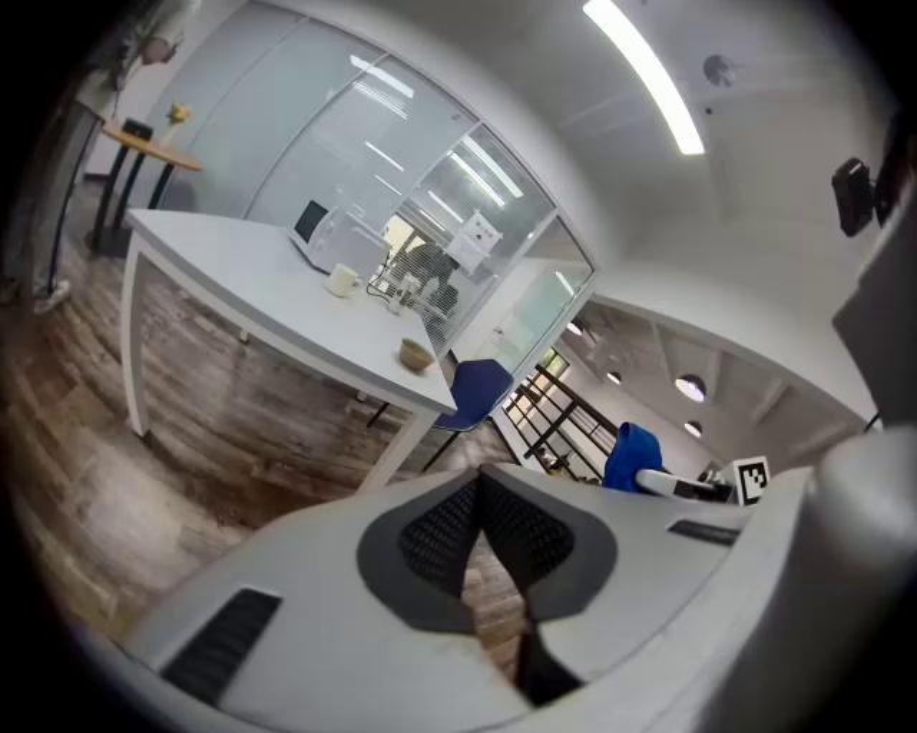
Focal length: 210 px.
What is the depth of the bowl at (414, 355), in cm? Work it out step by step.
True span ≈ 9.2 cm
Edge pixels: (400, 347), (429, 366)
Span in the image = sqrt((429 - 400)^2 + (366 - 347)^2) = 35 px
Distance from the camera = focal length * true span / span in the image = 210 * 9.2 / 35 = 55.2 cm
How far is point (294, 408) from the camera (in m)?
0.963
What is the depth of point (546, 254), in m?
2.177
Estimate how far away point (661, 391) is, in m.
3.503
